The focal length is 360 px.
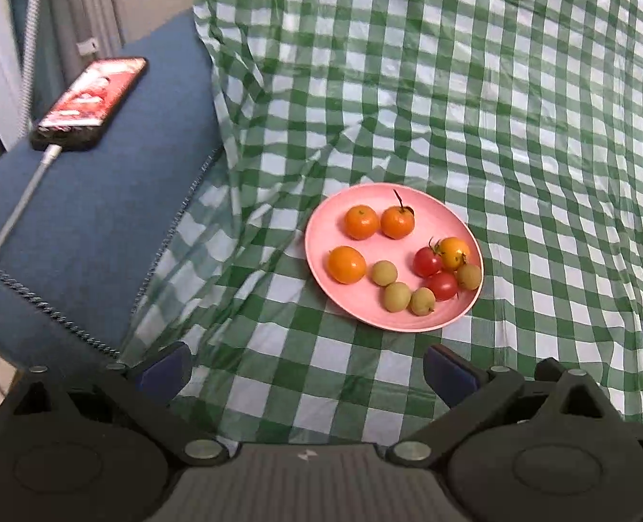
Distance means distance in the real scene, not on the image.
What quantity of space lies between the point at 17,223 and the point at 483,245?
0.480 m

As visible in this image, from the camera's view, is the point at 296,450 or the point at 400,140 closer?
the point at 296,450

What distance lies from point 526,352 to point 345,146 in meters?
0.360

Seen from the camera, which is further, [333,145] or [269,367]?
[333,145]

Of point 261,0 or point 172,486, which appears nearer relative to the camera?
point 172,486

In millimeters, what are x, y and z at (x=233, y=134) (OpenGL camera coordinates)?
(-103, 149, -388)

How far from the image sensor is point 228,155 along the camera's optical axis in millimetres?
389

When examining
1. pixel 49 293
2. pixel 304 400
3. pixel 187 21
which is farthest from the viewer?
pixel 187 21

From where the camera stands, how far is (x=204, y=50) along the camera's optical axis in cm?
38.5

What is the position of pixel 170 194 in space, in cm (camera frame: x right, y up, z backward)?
(-15.2, 6.7, -33.2)

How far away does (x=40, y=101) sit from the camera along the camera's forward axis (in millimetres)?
546

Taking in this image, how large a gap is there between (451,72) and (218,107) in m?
0.406

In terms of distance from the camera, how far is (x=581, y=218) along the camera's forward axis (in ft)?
1.509

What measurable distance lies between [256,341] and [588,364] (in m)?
0.370

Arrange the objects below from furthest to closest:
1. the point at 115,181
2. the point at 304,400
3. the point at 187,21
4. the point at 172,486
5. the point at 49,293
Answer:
the point at 187,21 > the point at 304,400 > the point at 115,181 > the point at 49,293 > the point at 172,486

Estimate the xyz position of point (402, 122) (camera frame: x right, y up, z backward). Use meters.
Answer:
(0.134, 0.226, -0.542)

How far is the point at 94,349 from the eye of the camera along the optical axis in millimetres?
219

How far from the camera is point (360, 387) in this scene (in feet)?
0.988

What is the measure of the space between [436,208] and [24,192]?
428 millimetres

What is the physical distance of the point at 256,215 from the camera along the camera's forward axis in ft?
1.253

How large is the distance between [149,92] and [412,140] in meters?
0.378

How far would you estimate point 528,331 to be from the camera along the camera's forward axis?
0.342m

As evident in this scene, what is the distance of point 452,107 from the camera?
1.799 ft
